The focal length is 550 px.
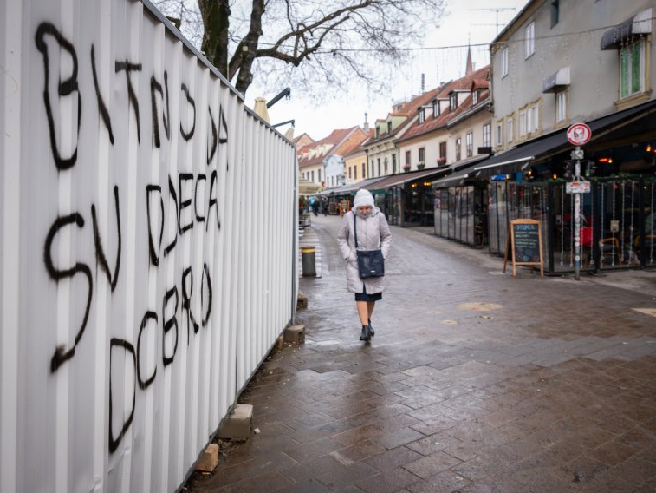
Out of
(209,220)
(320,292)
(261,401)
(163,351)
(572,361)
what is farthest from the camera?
(320,292)

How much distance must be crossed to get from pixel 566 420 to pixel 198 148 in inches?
125

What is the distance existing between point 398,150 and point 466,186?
960 inches

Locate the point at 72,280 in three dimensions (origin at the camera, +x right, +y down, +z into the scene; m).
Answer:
(-0.82, 0.11, 1.77)

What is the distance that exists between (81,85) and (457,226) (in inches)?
809

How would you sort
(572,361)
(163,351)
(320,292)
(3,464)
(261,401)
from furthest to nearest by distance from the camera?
(320,292), (572,361), (261,401), (163,351), (3,464)

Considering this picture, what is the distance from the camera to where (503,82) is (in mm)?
23942

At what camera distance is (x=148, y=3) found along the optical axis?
7.42 ft

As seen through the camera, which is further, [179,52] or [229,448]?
[229,448]

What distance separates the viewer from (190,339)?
9.65 ft

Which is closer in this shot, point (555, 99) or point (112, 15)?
point (112, 15)

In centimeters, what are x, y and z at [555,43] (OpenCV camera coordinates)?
(743, -662, 1813)

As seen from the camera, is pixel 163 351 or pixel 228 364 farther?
pixel 228 364

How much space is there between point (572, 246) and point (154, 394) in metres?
11.8

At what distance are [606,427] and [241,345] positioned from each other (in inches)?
105

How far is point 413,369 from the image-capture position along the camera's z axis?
5.34m

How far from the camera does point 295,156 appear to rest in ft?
22.3

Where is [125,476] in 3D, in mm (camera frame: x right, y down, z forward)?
(-812, 918, 2204)

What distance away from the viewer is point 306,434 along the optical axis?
381cm

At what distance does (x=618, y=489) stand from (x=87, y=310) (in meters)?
2.90

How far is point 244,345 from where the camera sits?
430cm

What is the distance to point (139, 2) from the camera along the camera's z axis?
2181 mm

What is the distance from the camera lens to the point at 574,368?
5.29 m
